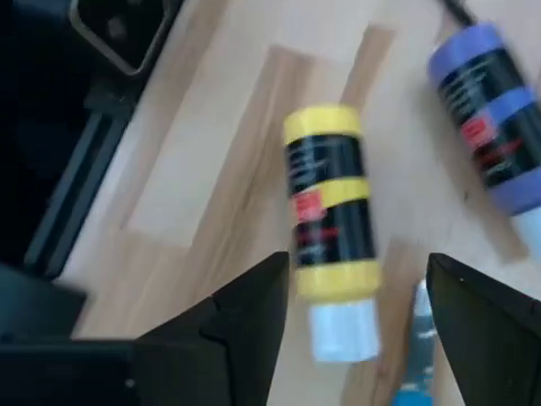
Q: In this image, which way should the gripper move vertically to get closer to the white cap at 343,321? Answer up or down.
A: Down.
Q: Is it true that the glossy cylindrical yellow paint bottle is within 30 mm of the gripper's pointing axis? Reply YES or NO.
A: YES.
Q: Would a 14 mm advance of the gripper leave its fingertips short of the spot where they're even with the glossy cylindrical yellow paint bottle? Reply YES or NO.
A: YES.
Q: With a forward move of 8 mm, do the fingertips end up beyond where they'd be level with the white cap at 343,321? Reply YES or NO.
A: NO.
